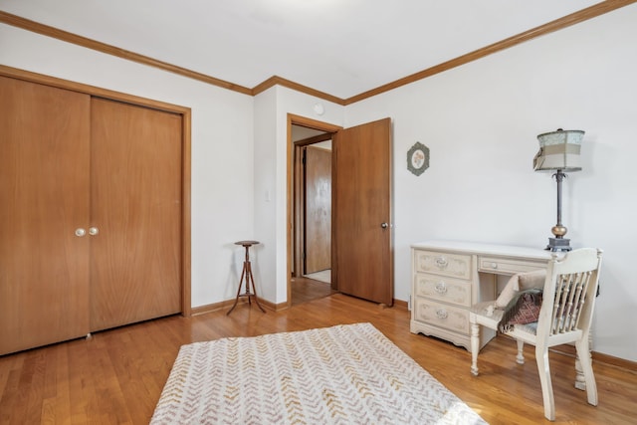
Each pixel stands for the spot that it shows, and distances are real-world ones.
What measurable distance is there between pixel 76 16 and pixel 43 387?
98.9 inches

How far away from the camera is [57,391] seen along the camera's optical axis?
183 cm

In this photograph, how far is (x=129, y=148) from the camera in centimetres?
280

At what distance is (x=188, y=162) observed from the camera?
3.06 metres

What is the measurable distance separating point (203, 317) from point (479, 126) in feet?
10.6

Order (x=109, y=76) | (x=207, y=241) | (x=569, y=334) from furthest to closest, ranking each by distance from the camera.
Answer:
(x=207, y=241) > (x=109, y=76) > (x=569, y=334)

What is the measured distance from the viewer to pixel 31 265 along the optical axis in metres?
2.31

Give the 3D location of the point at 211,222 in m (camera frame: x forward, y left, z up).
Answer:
(3.26, 1.14, -0.11)

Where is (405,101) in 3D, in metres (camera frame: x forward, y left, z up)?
(3.33, -0.95, 1.22)

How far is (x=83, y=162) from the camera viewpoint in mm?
2512

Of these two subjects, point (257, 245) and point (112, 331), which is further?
point (257, 245)

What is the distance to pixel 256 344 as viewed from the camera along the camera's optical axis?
2.43m

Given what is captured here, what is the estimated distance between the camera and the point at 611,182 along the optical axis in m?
2.12

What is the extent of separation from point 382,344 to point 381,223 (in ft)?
4.49

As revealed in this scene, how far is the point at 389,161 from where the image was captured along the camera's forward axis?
335 cm

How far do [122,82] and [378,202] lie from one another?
8.94 ft

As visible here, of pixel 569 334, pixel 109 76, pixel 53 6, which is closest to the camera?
pixel 569 334

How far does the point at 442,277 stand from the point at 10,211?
331 cm

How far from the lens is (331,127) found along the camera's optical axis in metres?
3.82

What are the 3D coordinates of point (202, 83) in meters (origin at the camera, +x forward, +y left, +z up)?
(3.18, 1.21, 1.35)

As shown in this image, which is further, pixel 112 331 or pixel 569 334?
pixel 112 331

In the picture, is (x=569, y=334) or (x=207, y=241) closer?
(x=569, y=334)

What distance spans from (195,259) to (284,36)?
7.43 ft
